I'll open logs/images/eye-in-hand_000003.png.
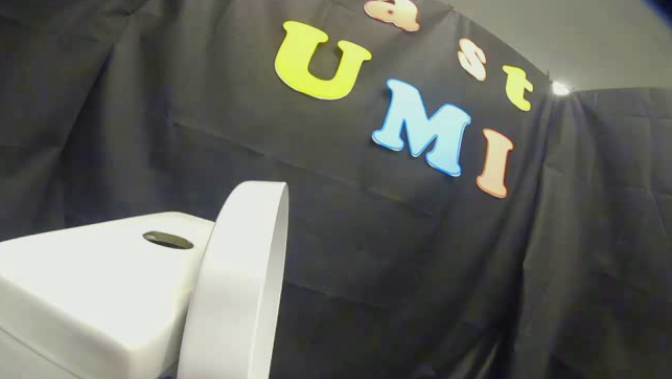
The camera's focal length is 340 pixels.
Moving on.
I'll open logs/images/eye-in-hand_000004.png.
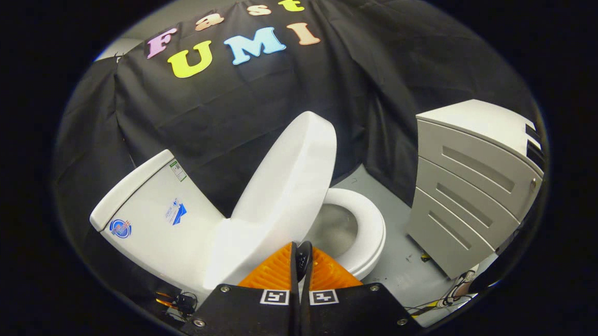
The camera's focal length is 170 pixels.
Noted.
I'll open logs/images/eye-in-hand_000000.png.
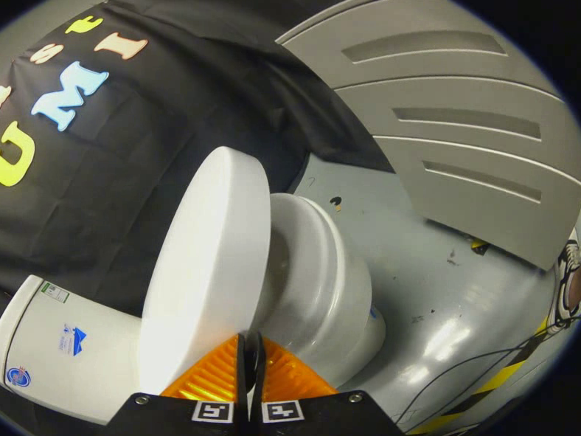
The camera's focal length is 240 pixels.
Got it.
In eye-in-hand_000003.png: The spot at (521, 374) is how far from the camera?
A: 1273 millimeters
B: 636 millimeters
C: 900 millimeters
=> C
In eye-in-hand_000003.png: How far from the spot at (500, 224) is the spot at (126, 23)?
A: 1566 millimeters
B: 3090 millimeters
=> A
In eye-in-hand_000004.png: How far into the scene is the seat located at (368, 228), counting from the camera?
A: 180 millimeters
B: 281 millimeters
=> B
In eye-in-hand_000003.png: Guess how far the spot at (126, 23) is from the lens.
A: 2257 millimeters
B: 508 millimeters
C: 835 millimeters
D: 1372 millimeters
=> C
